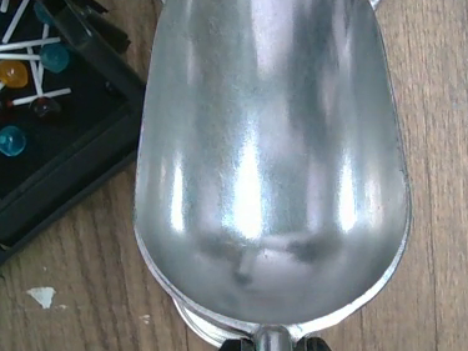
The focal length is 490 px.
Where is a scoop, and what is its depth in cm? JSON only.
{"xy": [273, 201], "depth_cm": 9.7}
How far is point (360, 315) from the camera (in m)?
0.268
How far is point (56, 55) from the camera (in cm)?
24.4
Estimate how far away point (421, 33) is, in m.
0.251
